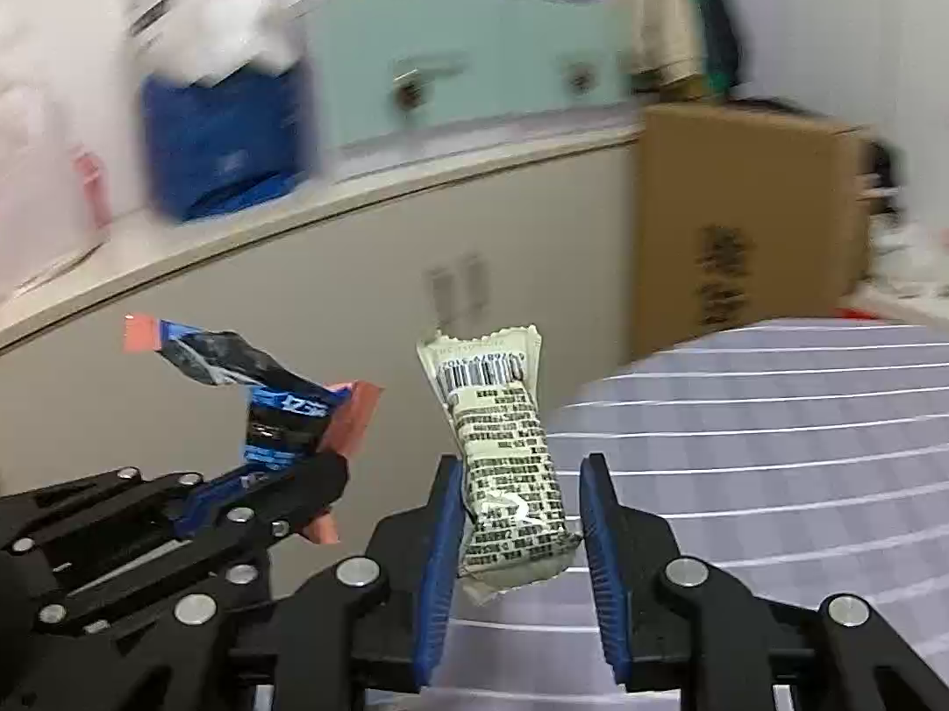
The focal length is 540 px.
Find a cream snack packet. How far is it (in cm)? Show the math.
Position in the image: (482, 380)
Edges: (479, 338), (524, 584)
Apparent size = sqrt((524 - 479)^2 + (584 - 338)^2) = 250 px
True size: about 6.4 cm
Depth = focal length * true size / apparent size = 540 * 6.4 / 250 = 13.8 cm
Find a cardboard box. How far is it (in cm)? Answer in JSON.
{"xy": [750, 218], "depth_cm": 96.3}
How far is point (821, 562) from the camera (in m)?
0.214
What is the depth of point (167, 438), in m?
0.549
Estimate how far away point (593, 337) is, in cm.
119.4
